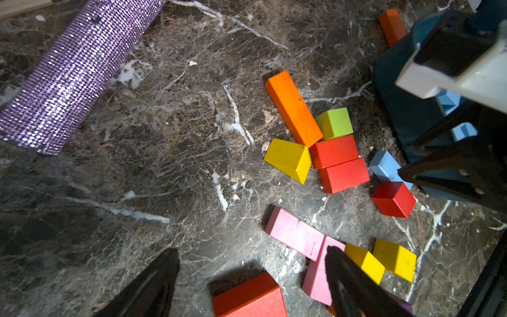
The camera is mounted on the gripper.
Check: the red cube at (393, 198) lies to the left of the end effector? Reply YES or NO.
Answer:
NO
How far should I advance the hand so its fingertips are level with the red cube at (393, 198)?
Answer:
0.103 meters
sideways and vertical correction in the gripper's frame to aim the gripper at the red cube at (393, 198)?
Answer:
right 0.172 meters, down 0.052 meters
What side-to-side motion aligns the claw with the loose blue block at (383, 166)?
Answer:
right 0.177 meters
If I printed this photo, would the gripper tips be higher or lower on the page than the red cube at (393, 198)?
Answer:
lower
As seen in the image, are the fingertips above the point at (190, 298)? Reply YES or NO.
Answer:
YES
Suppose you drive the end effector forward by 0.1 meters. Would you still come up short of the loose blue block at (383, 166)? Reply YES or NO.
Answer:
YES
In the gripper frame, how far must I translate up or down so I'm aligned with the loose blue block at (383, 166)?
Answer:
down 0.030 meters
